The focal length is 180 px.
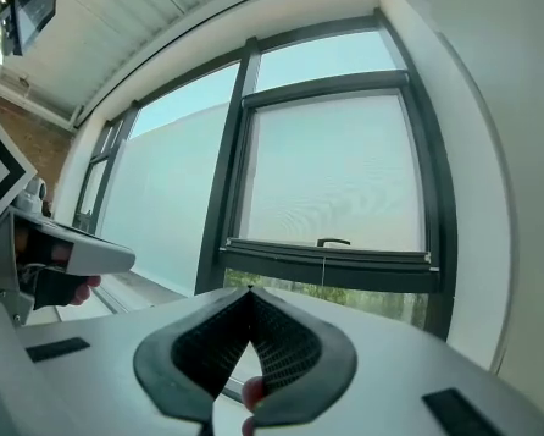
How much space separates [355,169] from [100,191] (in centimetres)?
240.0

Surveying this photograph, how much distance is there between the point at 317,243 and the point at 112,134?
2.928 m

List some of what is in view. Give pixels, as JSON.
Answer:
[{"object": "clear strip", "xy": [370, 303]}]

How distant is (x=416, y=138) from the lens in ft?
1.961

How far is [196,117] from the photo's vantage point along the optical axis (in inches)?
44.77

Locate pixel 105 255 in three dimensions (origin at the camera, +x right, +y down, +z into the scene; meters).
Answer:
(-0.129, 0.034, 0.111)

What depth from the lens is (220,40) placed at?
1.026 m

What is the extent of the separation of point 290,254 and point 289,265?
4.2cm

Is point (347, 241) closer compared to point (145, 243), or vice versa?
point (347, 241)

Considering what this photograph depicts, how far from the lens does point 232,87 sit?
109.1 centimetres

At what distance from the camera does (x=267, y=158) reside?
0.886 metres

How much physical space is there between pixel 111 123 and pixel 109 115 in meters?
0.141

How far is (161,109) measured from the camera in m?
1.453

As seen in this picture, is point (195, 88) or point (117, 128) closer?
point (195, 88)

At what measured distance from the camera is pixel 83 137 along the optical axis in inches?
67.93

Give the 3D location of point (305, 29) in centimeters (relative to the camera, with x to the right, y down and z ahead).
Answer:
(28.7, -132.7, 92.6)

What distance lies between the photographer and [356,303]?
669 millimetres

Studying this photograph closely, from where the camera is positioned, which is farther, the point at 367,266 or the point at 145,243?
the point at 145,243
